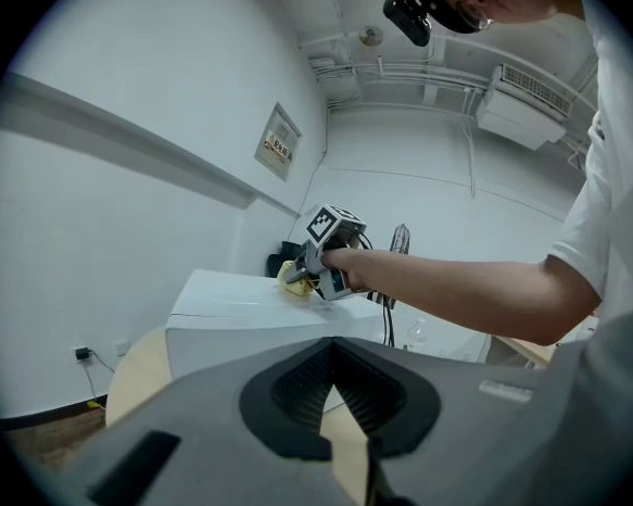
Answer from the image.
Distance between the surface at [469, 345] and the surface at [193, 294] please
7.0 ft
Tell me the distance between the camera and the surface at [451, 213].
4.4 ft
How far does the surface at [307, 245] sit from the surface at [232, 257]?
3.9 ft
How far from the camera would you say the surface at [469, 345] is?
3.6 ft
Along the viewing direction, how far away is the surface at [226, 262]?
4.0 ft
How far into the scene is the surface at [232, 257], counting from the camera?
4.2 ft
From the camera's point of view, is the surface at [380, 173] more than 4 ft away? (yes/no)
Yes
